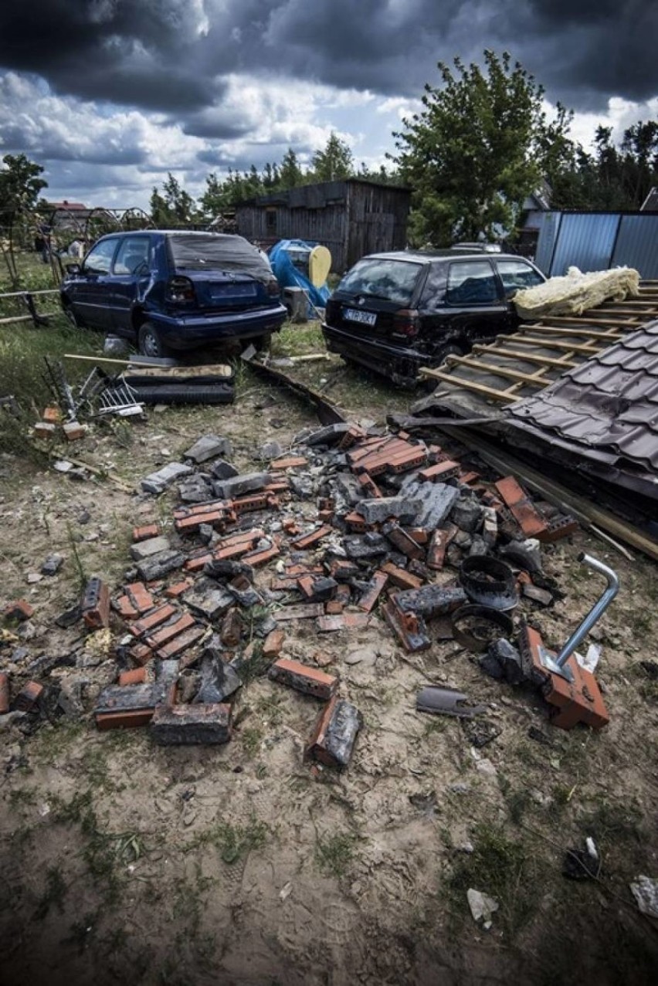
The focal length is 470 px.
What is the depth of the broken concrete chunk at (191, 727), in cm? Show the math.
Edges: (149, 726), (232, 724)
True size ≈ 39.5 cm
Apparent size = sqrt((232 - 149)^2 + (726 - 724)^2) = 83 px
Depth = focal length * true size / apparent size = 470 * 39.5 / 83 = 223.7 cm
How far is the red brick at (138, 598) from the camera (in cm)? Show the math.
Edges: (129, 584), (148, 611)
True size ≈ 21.8 cm
Apparent size = sqrt((148 - 129)^2 + (611 - 584)^2) = 33 px
Depth = focal length * true size / apparent size = 470 * 21.8 / 33 = 310.5 cm
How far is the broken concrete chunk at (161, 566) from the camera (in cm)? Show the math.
Edges: (138, 575), (186, 555)
True size ≈ 36.9 cm
Apparent size = sqrt((186 - 138)^2 + (575 - 555)^2) = 52 px
Depth = focal length * true size / apparent size = 470 * 36.9 / 52 = 333.5 cm
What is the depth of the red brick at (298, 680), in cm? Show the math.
Edges: (270, 667), (335, 690)
True size ≈ 37.1 cm
Apparent size = sqrt((335 - 270)^2 + (690 - 667)^2) = 69 px
Depth = focal length * true size / apparent size = 470 * 37.1 / 69 = 252.7 cm
